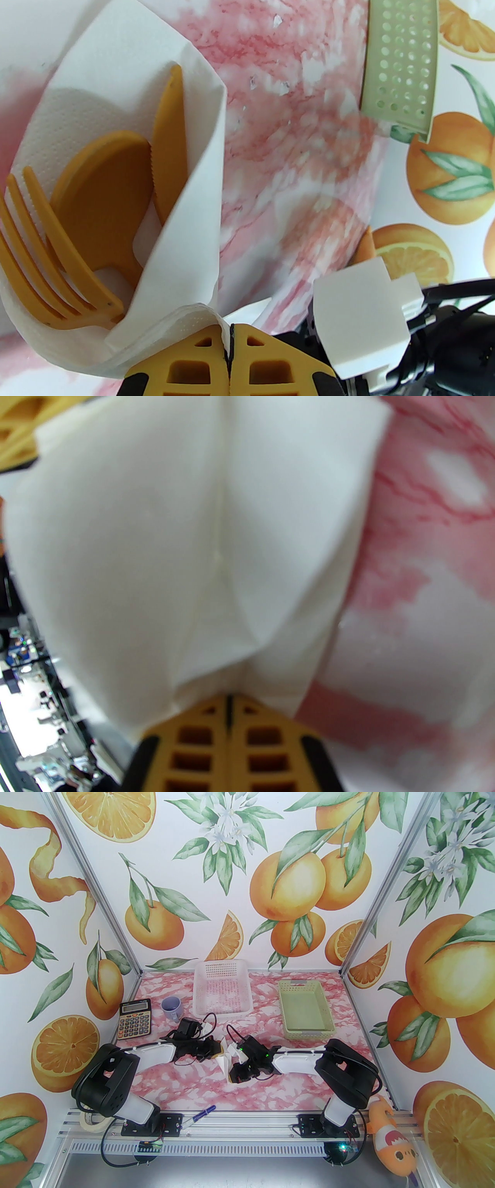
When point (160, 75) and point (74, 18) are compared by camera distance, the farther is point (160, 75).
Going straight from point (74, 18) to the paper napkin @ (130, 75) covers 24 mm.
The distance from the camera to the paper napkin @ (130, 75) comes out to 74 mm.
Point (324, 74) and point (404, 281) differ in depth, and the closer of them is point (404, 281).
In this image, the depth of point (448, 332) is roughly 144 mm.
